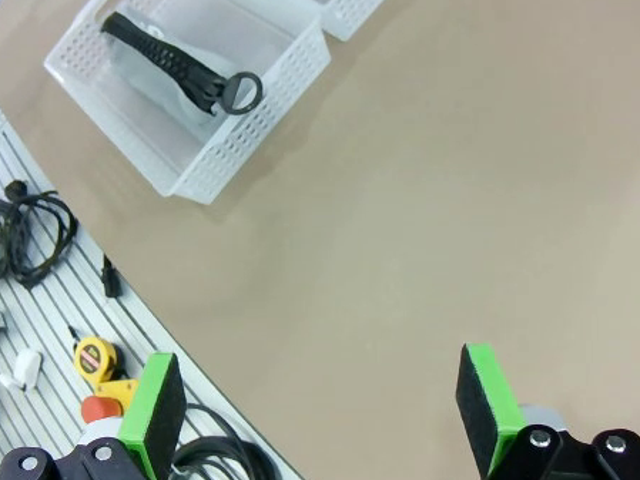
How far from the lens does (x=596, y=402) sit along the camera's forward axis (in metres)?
0.36

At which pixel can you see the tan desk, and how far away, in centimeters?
(528,161), 41.6 centimeters

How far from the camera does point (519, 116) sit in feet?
1.40

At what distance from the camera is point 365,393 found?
419 millimetres

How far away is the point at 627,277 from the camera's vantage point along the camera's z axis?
36.9cm

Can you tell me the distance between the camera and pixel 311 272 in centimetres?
45.6

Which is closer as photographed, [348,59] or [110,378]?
[348,59]

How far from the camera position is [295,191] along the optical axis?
0.48 meters

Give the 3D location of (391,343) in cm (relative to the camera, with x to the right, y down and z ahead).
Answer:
(5.9, 8.6, 42.1)

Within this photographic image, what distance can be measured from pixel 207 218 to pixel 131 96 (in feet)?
0.65

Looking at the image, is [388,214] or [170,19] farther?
[170,19]

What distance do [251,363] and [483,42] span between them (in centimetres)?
36.9

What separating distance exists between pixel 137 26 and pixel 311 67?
20.7 centimetres

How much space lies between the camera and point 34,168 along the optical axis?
792 mm

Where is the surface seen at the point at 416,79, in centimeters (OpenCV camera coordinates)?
(9.1, -15.0, 46.5)

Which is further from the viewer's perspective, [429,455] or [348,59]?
[348,59]

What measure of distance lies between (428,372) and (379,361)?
4.1 centimetres

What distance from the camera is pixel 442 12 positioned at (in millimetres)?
471
